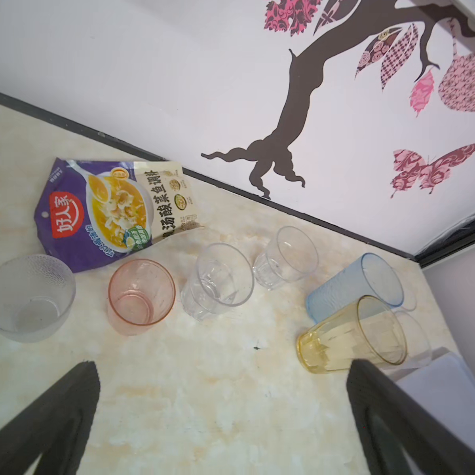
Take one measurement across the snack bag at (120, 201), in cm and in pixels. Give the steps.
Actual span: about 22.9 cm
Opposite edges: (36, 224), (187, 184)
Span in the image = sqrt((187 - 36)^2 + (224 - 184)^2) = 156 px
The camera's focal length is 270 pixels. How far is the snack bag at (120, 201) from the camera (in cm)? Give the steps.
Distance from the camera = focal length * actual span / span in the image = 270 * 22.9 / 156 = 39.6 cm
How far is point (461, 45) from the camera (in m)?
0.417
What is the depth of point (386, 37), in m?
0.409
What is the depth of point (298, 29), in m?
0.400
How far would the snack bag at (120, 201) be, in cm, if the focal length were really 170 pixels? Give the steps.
Distance from the camera = focal length * actual span / span in the image = 170 * 22.9 / 156 = 25.0 cm
